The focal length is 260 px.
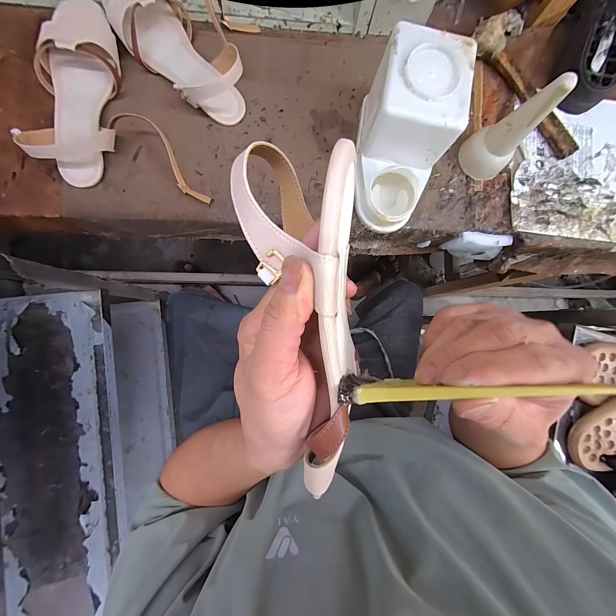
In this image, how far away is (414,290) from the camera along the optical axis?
61.1 cm

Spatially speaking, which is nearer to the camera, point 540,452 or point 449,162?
point 540,452

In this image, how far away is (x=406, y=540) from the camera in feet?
0.681

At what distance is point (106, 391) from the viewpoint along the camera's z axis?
1.876ft

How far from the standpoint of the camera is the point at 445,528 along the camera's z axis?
21.1 centimetres

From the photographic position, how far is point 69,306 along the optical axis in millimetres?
574

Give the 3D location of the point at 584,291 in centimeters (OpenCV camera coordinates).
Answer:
(107.5, -6.4, 102.7)

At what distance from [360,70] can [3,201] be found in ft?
1.782

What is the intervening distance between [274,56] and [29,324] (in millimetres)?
710

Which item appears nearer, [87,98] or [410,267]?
[87,98]

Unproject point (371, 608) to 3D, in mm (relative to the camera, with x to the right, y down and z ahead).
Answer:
(40, 187, 165)

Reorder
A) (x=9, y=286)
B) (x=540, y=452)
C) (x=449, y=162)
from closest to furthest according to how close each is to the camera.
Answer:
(x=540, y=452) → (x=449, y=162) → (x=9, y=286)

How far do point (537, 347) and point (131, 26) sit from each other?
21.94 inches

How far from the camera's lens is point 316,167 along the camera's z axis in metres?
0.395

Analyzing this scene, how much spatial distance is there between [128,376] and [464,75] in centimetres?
103.9

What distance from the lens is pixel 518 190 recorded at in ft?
1.351

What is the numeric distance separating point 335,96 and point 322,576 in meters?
0.558

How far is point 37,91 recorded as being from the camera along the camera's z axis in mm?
368

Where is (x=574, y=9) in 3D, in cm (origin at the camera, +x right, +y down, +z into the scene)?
(41.0, -45.7, 40.6)

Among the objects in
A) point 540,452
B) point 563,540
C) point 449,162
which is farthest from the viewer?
point 449,162

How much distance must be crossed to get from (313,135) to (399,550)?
491 mm

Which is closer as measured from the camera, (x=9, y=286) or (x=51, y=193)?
(x=51, y=193)

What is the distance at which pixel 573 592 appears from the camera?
172mm
